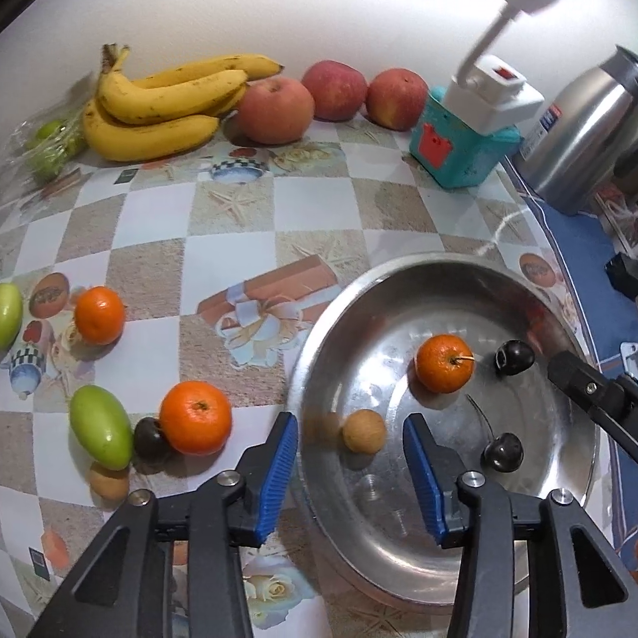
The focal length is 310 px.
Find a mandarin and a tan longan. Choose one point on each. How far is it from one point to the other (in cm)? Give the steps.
Mandarin: at (443, 363), depth: about 17.4 cm
Tan longan: at (363, 431), depth: about 15.8 cm
Difference across the image: about 5.9 cm
Depth difference = 17.4 - 15.8 = 1.6 cm
Straight-line distance = sqrt(difference across the image^2 + depth difference^2) = sqrt(5.9^2 + 1.6^2) = 6.1 cm
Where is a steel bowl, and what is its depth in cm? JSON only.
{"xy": [568, 468], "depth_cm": 18.2}
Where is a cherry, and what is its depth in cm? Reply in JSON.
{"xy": [149, 438], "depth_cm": 13.5}
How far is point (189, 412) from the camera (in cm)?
13.1
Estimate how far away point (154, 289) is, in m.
0.180
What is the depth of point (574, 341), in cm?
20.0
